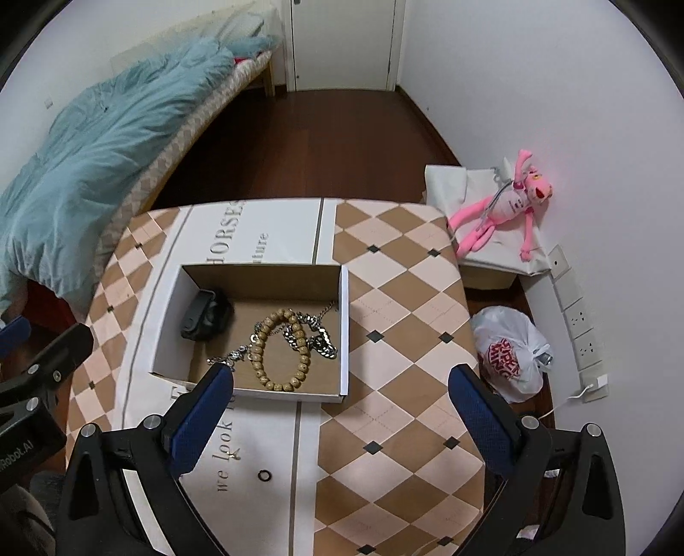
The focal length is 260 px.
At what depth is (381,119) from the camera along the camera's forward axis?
57.19 inches

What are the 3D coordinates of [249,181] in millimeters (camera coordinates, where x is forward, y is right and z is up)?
(1098, -418, 509)

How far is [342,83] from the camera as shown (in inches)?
68.26

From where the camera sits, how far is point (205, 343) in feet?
0.889

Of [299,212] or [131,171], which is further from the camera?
[131,171]

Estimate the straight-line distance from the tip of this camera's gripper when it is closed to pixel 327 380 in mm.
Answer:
139

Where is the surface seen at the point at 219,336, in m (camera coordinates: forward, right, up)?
(0.276, -0.137, -0.052)

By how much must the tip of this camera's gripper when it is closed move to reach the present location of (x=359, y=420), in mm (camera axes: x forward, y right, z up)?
(109, 18, -91)

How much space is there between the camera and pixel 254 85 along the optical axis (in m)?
1.639

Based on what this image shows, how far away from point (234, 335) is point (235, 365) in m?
0.034

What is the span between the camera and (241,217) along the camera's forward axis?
0.369 metres

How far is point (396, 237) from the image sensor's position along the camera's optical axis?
353mm

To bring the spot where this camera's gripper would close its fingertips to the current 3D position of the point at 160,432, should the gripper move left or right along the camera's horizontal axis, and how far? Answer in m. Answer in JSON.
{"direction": "left", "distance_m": 0.055}

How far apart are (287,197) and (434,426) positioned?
1.021 m

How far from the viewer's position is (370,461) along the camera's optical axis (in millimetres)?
217

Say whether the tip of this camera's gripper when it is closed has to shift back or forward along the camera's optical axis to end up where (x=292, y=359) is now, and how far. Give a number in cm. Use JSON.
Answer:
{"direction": "forward", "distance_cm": 13.8}

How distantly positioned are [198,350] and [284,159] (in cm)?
117.6

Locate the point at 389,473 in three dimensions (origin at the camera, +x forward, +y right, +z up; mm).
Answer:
(211, 49, -178)

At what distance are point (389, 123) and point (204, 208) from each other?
59.15 inches

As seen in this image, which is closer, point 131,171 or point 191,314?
point 191,314

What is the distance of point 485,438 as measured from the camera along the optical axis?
6.9cm

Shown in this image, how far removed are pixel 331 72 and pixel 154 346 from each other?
2350 millimetres

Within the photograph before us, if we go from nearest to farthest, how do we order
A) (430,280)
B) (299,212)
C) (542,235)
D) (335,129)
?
(430,280), (299,212), (542,235), (335,129)

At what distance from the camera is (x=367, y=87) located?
176.5cm

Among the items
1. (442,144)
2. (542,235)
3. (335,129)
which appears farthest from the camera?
(335,129)

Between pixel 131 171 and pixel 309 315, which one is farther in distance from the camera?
pixel 131 171

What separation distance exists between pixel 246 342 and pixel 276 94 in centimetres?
229.6
